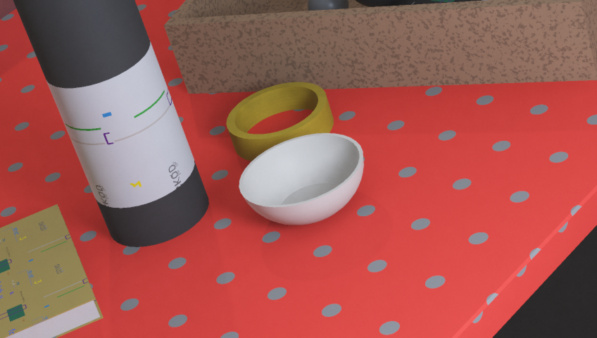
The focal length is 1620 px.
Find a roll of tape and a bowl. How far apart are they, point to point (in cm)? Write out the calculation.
Roll of tape: pixel (273, 105), depth ≈ 145.2 cm
Bowl: pixel (303, 178), depth ≈ 133.3 cm
Gap across the image ≈ 7.0 cm
Depth gap = 145.2 - 133.3 = 11.9 cm
Total distance = √(gap across the image² + depth gap²) = √(7.0² + 11.9²) = 13.8 cm
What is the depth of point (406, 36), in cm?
140.0
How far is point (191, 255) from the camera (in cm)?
129.9
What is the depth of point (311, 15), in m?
1.430
